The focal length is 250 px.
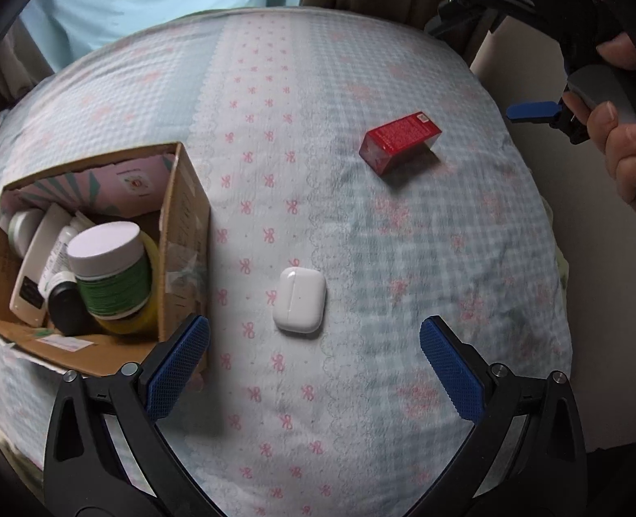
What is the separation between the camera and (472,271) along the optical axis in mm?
255

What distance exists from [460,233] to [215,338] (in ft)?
0.961

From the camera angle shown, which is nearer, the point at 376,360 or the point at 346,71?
the point at 376,360

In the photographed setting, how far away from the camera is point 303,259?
9.35 inches

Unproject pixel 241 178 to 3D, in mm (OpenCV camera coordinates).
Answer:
(-82, -86, 250)

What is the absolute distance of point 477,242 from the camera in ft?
0.875

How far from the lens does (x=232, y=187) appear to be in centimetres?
24.7

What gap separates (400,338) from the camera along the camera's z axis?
0.226 metres

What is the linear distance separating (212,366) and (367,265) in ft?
0.587

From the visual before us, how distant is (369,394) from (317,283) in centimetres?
11.8

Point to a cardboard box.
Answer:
[182, 244]

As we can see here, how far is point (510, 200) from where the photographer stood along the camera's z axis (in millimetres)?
296

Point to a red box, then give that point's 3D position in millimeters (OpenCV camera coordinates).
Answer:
[399,141], at (94, -133, 254)

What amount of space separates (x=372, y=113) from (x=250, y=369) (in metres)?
0.345

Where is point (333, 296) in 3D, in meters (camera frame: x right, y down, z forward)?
(0.014, 0.036, 0.231)

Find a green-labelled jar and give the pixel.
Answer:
(110, 269)

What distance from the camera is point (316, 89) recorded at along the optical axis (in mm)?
297

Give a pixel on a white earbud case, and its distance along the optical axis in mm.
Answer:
(300, 300), 212 mm

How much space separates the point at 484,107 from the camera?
0.355 metres

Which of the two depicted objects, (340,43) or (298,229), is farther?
(340,43)
